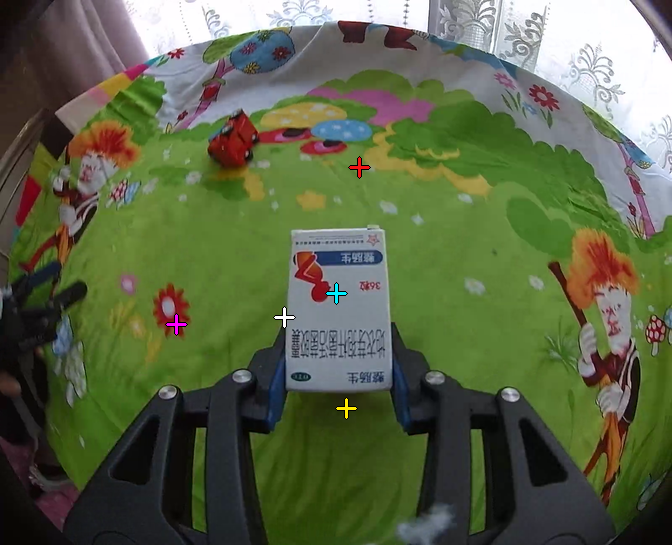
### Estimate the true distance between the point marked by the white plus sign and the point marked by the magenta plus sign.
about 76 mm

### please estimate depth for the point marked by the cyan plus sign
about 93 mm

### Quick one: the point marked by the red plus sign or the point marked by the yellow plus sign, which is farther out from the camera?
the point marked by the red plus sign

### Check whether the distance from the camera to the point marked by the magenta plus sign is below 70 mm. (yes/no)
no

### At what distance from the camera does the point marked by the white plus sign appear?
about 139 mm

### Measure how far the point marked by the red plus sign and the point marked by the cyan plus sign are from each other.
about 129 mm

